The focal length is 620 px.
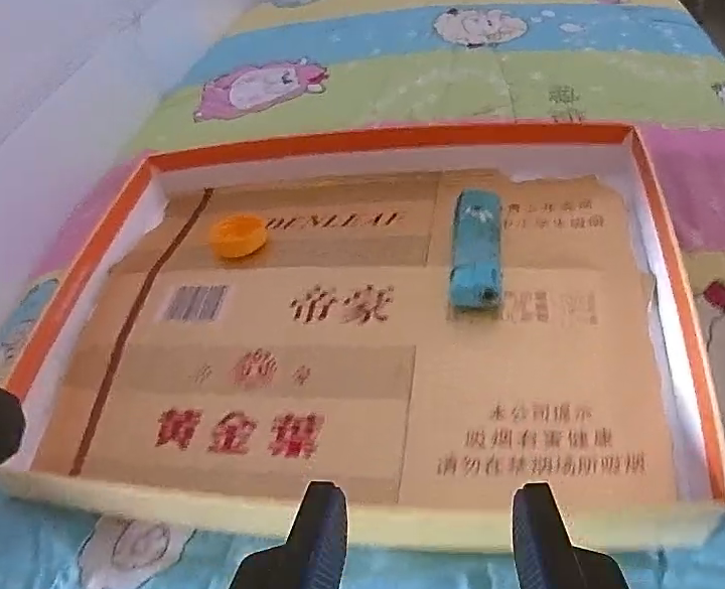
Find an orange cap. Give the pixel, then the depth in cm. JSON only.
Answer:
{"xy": [237, 237], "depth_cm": 32.9}

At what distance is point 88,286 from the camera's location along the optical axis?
32.2cm

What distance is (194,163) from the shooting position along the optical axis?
1.253 ft

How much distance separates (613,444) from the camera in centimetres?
21.5

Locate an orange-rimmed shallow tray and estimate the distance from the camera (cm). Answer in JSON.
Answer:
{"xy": [683, 295], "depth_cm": 22.5}

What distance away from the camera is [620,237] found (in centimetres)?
29.1

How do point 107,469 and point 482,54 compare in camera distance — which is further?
point 482,54

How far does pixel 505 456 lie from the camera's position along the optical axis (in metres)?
0.222

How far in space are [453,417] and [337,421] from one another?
4.7 centimetres

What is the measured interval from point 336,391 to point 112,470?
0.352 ft

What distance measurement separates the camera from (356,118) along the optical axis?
1.408 feet

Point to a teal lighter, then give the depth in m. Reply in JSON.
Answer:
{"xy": [476, 250], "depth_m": 0.283}

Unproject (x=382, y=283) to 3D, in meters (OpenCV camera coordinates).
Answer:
(0.009, -0.005, 0.294)

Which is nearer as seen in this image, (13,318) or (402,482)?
(402,482)

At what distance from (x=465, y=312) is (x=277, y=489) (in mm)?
112

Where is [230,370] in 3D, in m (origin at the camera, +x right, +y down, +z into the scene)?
(-0.060, 0.033, 0.276)

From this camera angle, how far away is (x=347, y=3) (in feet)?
2.114

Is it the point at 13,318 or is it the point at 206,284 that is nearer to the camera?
the point at 206,284

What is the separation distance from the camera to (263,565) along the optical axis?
93 millimetres

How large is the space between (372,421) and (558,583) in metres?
0.162
